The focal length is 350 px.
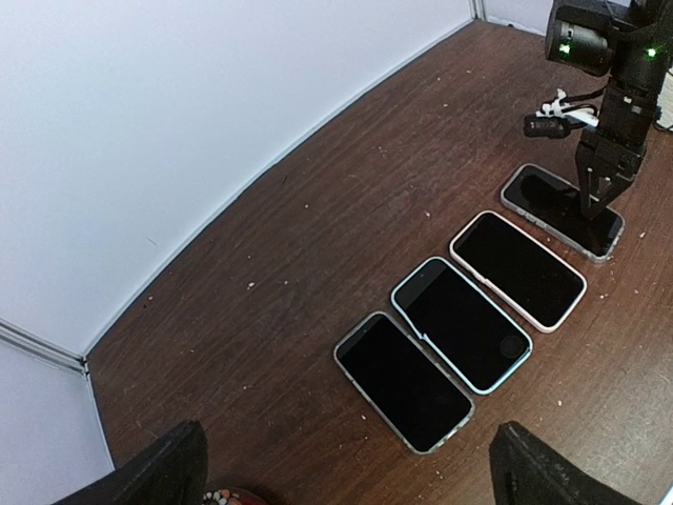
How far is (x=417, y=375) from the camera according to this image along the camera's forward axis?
1.085 feet

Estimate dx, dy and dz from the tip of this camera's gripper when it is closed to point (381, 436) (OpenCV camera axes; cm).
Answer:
(3.4, 11.8, 22.9)

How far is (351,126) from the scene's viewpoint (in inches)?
22.60

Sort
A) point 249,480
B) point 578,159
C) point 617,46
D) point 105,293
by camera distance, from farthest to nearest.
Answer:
1. point 105,293
2. point 249,480
3. point 578,159
4. point 617,46

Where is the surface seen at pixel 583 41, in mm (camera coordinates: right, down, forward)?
(207, -193, 219)

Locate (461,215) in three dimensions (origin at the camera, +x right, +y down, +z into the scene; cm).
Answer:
(14.1, -5.9, 41.6)

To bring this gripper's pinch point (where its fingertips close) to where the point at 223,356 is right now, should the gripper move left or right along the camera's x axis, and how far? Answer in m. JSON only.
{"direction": "left", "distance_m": 0.160}

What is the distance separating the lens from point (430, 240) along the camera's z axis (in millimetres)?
413

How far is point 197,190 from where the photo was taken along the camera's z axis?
55.8cm

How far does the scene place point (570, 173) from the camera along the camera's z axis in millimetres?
387

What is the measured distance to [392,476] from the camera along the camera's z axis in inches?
11.70

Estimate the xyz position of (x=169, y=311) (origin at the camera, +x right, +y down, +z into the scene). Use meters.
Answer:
(-0.276, 0.076, 0.507)

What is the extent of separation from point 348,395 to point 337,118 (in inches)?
18.47

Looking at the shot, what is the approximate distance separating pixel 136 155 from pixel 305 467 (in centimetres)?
48.8

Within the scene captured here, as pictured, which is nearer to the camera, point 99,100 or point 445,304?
point 445,304

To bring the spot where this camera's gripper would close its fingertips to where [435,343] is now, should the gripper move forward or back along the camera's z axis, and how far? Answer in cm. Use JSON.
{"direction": "forward", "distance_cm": 24.7}

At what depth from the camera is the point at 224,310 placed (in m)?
0.467

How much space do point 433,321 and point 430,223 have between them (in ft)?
0.429

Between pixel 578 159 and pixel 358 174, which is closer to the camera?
pixel 578 159

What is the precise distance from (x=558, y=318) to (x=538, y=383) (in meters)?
0.067

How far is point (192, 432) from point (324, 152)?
0.528 metres

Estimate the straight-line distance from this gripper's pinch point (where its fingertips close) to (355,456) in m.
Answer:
0.266

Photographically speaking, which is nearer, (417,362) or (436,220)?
(417,362)

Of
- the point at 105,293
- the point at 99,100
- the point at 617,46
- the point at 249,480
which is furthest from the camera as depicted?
the point at 105,293

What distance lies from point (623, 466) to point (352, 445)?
270 millimetres

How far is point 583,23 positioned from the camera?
0.689ft

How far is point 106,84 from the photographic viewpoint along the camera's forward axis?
14.76 inches
